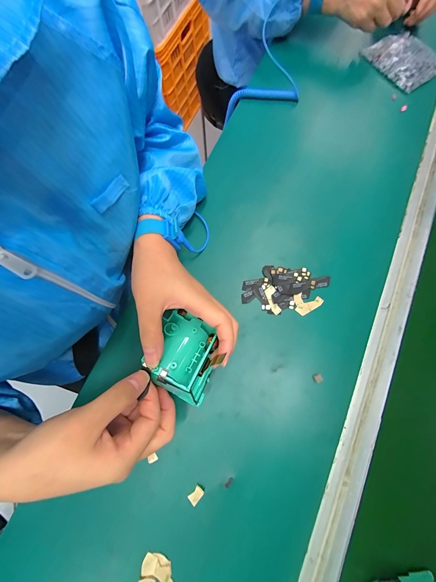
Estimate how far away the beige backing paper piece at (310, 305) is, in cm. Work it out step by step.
Edges: (293, 301), (323, 301)
Physical span ~ 3.9 cm
Span in the image = 323 - 293 = 30 px
Focal length ~ 250 px
Distance from the camera = focal length * physical span / span in the image = 250 * 3.9 / 30 = 32.5 cm
